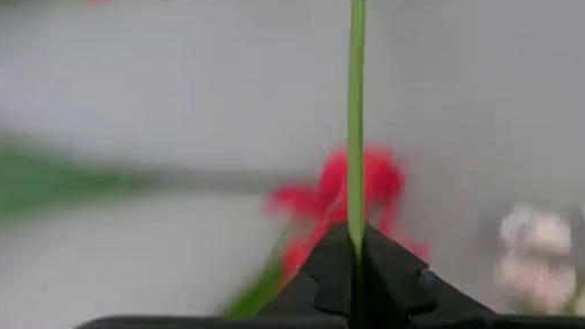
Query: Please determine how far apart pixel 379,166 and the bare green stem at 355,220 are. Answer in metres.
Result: Somewhere around 0.10 m.
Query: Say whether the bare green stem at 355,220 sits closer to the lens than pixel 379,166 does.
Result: Yes
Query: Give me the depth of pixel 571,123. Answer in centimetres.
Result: Pixel 571,123 sits about 18 cm away.
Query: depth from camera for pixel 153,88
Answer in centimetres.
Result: Its depth is about 24 cm.
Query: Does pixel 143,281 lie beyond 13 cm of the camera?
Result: Yes
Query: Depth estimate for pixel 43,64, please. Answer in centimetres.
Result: Pixel 43,64 sits about 26 cm away.
